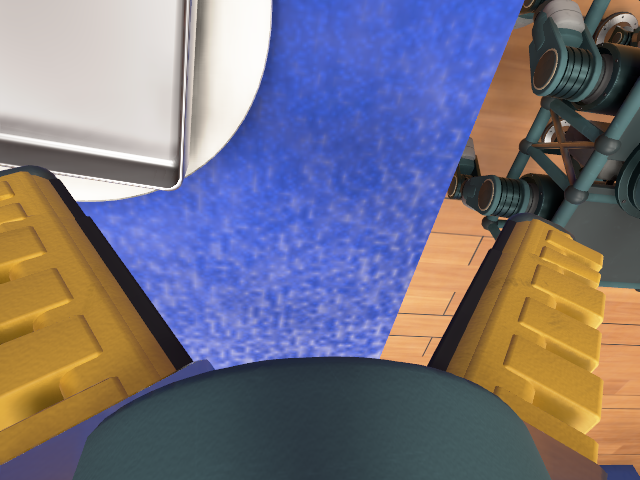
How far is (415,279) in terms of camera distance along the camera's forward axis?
1492 millimetres

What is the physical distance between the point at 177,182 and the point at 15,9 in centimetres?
11.6

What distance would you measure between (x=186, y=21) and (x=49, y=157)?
0.412 ft

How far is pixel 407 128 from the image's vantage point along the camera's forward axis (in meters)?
0.30

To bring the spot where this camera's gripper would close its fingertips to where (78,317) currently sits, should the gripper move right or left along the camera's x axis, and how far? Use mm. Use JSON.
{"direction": "left", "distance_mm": 30}

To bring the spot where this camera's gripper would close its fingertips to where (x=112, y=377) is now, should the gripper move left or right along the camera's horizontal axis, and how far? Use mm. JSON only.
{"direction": "left", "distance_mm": 22}

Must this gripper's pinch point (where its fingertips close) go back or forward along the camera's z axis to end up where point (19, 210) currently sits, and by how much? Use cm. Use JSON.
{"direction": "back", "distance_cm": 3.5}

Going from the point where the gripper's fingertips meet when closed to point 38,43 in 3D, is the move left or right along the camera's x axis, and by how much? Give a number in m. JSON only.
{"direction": "left", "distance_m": 0.144}

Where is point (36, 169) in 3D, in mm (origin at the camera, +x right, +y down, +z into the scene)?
(-64, -16, 96)

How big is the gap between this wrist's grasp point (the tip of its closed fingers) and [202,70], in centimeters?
17.9

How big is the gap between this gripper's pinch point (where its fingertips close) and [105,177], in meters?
0.19

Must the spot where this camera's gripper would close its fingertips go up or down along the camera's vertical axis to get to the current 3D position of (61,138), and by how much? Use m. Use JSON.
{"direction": "up", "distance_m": 0.062}

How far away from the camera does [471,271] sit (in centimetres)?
148.9

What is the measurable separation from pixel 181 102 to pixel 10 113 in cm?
11.0

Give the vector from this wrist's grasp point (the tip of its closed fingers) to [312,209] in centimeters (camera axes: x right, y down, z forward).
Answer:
(0.1, -2.4, 22.5)

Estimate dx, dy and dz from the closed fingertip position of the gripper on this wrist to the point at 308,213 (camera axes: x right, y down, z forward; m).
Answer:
(-0.002, -0.021, 0.227)

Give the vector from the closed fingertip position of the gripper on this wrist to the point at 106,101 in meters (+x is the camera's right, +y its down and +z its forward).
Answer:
(-0.119, -0.081, 0.132)

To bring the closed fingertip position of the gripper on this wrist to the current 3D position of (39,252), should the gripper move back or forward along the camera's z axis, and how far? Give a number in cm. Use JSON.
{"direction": "back", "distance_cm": 4.3}

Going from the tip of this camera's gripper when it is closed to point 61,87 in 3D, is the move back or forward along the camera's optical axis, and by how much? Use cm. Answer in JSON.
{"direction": "forward", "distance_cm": 12.5}

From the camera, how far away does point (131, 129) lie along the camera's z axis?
0.859 ft
